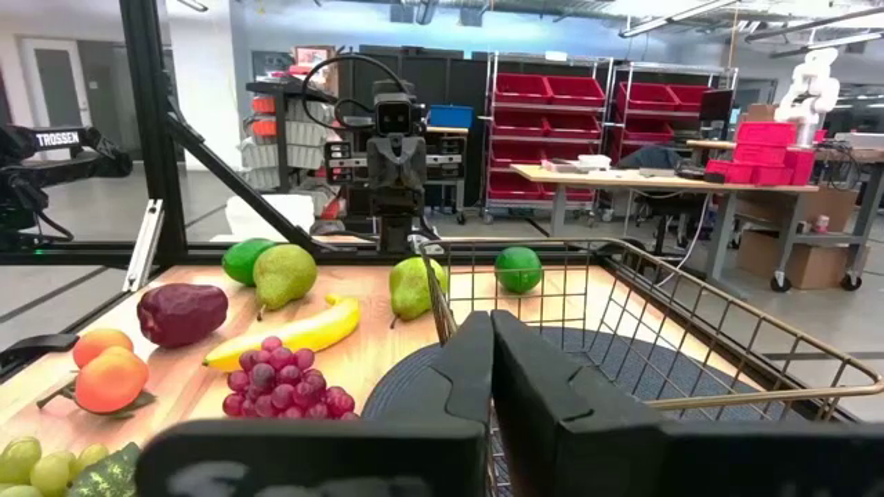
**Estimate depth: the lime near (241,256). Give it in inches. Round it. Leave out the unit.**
24

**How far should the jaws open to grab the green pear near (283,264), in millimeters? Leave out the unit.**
75

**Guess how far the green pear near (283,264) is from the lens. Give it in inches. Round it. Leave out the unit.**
23

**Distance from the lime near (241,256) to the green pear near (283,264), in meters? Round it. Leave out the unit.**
0.09

